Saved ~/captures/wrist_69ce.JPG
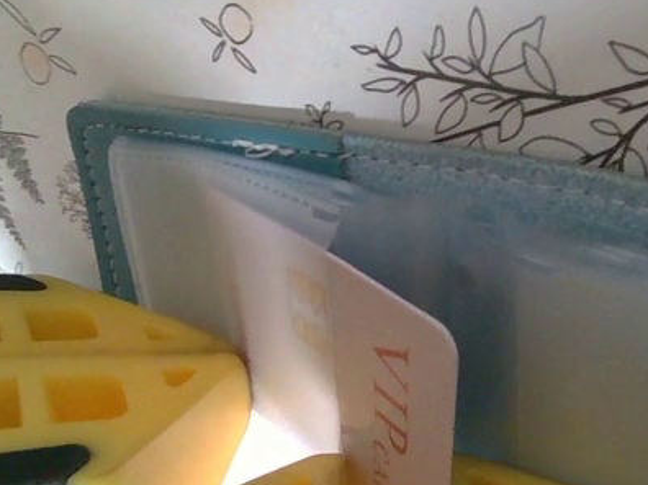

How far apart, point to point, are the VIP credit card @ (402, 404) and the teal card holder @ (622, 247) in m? 0.031 meters
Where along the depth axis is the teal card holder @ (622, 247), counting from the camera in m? 0.065 meters
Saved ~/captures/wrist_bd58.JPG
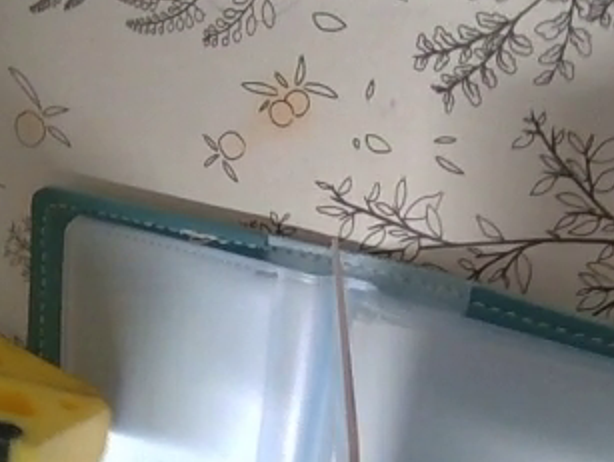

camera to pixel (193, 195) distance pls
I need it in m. 0.165 meters
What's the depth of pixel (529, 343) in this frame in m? 0.134 meters
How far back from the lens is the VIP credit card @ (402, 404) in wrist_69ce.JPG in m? 0.075 meters
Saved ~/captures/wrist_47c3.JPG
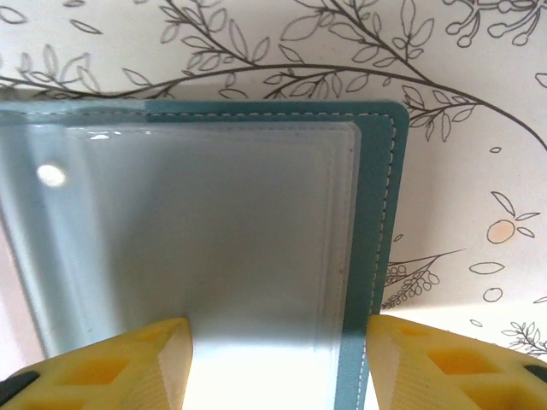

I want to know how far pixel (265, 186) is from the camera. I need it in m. 0.082 meters
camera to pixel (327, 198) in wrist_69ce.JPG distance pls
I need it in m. 0.085 meters
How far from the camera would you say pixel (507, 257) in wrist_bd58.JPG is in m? 0.138 meters
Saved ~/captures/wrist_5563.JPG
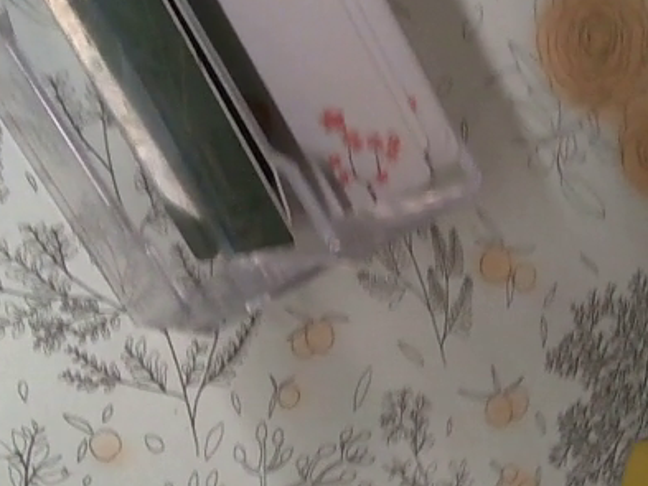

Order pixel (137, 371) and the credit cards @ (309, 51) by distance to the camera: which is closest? the credit cards @ (309, 51)
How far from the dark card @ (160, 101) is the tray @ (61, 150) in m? 0.045 meters
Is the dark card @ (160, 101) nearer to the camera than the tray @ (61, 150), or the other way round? the dark card
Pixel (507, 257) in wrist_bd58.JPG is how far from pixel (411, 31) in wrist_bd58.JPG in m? 0.043 meters
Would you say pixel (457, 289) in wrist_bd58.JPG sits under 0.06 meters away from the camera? nope
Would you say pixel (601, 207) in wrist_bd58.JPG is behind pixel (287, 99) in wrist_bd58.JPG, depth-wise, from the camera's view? nope
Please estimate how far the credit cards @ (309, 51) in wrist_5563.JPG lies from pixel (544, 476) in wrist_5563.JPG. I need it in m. 0.165 meters
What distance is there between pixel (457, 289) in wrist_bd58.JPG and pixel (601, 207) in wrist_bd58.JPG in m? 0.028 meters
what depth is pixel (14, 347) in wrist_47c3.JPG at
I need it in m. 0.094 meters
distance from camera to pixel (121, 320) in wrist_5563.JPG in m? 0.180 meters
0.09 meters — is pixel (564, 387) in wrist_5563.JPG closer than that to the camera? nope
